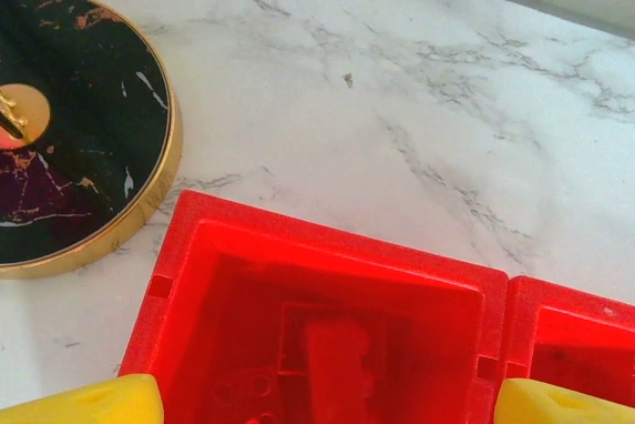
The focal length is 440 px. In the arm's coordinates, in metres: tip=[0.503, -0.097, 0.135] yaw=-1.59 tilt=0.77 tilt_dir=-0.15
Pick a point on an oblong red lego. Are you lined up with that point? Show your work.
Oblong red lego: at (347, 405)
Going straight down, the gripper lands at: (301, 385)
Gap right in the image ≈ 0.019 m
Gap up in the image ≈ -0.008 m
Image right, in the arm's axes = (cos(yaw), sin(yaw)) = (cos(-1.59), sin(-1.59)) = (-0.019, -1.000)
Image up, in the arm's axes = (-sin(yaw), cos(yaw)) = (1.000, -0.019)
Move = gap right * image right + gap up * image up = 0.019 * (-0.019, -1.000) + (-0.008) * (1.000, -0.019) = (-0.008, -0.019) m
Target = tip + move = (0.503, -0.097) + (-0.008, -0.019) = (0.495, -0.116) m
Length of the move = sqrt((-0.008)^2 + (-0.019)^2) = 0.021 m
Lined up (within 0.02 m)? 0.021 >= 0.02, so no
